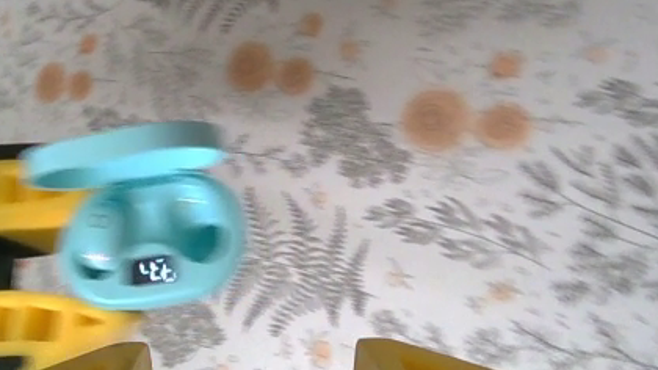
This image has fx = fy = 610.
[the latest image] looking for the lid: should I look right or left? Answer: left
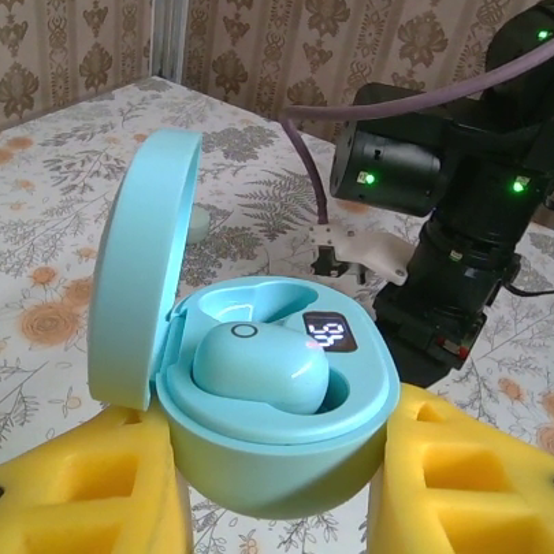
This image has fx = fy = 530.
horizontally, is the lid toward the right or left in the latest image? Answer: left
